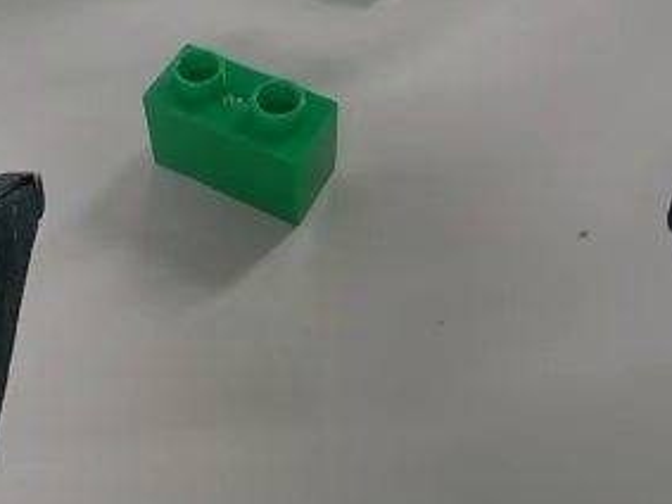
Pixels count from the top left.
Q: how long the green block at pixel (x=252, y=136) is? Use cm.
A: About 3.7cm
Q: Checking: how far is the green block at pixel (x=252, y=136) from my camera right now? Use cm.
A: About 16.5cm
